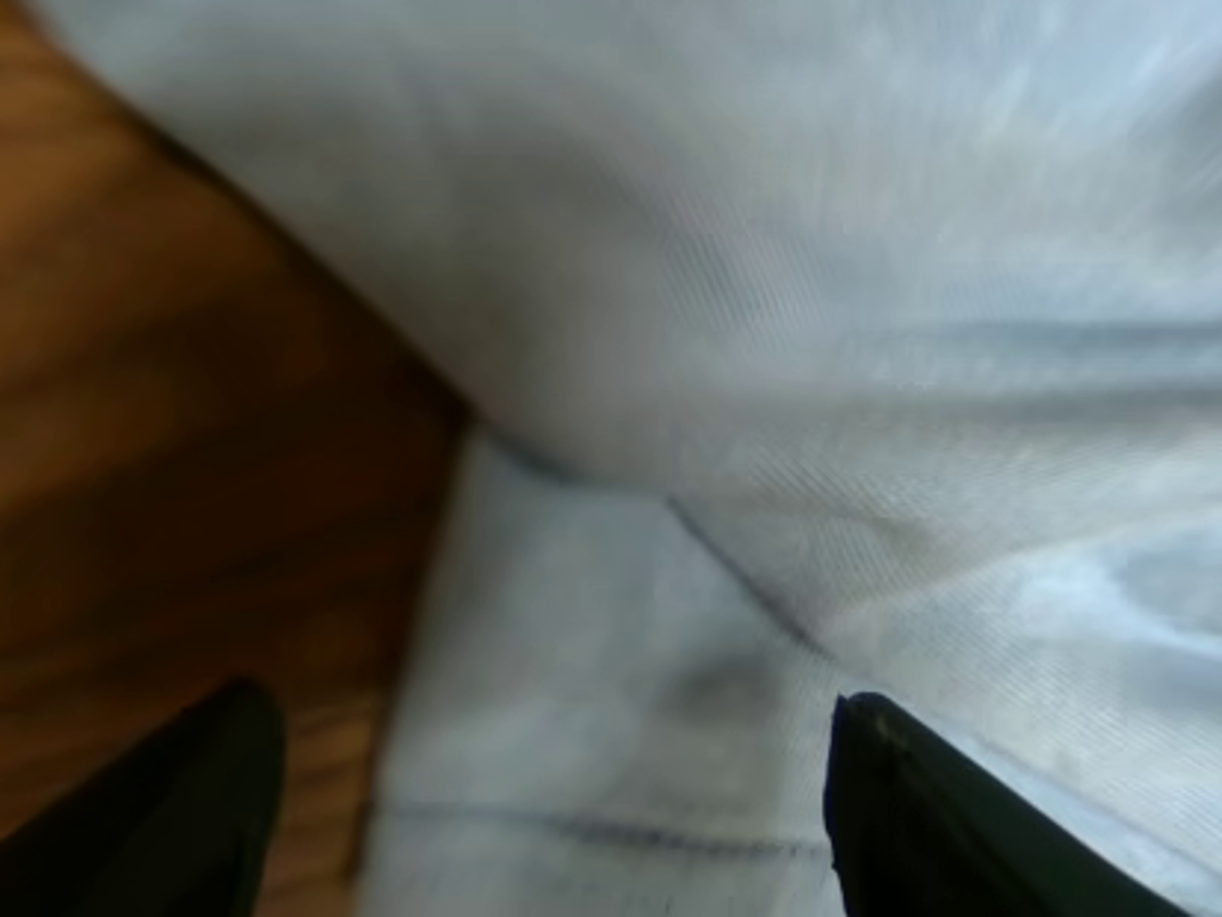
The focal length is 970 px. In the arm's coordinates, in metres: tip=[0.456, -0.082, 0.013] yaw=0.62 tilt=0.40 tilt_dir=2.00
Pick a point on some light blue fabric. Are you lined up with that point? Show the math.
Light blue fabric: at (898, 184)
Going straight down, the gripper lands at: (541, 662)
Offset right in the image ≈ 0.041 m
Offset up in the image ≈ 0.056 m
Image right, in the arm's axes = (cos(yaw), sin(yaw)) = (cos(0.62), sin(0.62)) = (0.814, 0.581)
Image up, in the arm's axes = (-sin(yaw), cos(yaw)) = (-0.581, 0.814)
Move = offset right × image right + offset up × image up = 0.041 × (0.814, 0.581) + 0.056 × (-0.581, 0.814) = (0.001, 0.069) m
Goal = tip + move = (0.456, -0.082) + (0.001, 0.069) = (0.457, -0.013) m
Distance to move = √(0.001² + 0.069²) = 0.069 m
Lined up (within 0.02 m)? 0.069 ≥ 0.02, so no
